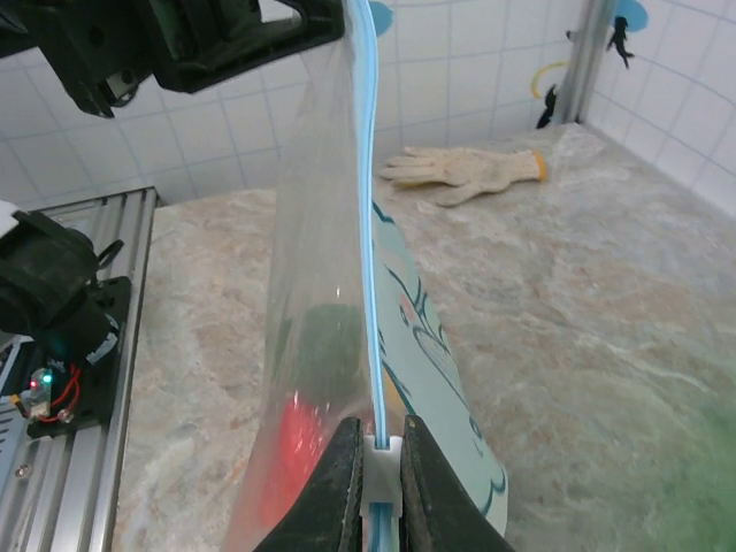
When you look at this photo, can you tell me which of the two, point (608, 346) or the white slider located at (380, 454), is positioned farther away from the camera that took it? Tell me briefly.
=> Point (608, 346), I'd say.
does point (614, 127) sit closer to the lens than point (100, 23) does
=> No
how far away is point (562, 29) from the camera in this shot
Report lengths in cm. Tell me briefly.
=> Roughly 72.0 centimetres.
